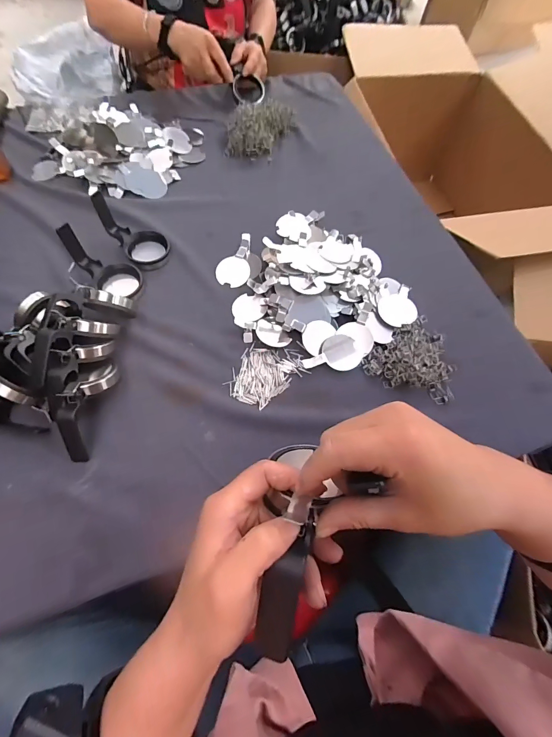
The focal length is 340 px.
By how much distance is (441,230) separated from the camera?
0.632 m

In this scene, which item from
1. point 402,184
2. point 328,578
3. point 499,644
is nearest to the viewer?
point 499,644

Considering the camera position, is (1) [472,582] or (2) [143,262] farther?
(2) [143,262]

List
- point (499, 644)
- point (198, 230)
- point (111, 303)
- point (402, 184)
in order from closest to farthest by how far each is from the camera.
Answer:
point (499, 644)
point (111, 303)
point (198, 230)
point (402, 184)

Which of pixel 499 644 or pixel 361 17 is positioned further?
pixel 361 17

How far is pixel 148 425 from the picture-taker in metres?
0.452

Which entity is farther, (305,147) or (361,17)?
(361,17)

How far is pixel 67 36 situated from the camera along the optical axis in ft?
3.337

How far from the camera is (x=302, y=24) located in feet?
3.594

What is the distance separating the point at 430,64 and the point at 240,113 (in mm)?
781

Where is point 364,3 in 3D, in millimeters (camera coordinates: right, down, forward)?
(278, -1147, 1052)

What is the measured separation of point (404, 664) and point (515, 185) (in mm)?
1125

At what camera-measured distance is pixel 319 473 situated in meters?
0.195

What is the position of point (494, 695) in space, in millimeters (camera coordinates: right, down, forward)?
(147, 218, 233)

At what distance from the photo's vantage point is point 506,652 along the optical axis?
0.861 ft

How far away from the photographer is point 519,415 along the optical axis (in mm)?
545

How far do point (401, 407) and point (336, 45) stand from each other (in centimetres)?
138.9

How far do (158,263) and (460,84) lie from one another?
1.102 meters

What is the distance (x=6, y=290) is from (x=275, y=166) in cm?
53.7

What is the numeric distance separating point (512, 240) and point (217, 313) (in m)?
0.747

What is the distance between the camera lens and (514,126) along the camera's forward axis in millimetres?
872

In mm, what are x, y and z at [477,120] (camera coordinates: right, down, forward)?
(597, -732, 995)

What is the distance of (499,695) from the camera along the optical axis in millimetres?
231
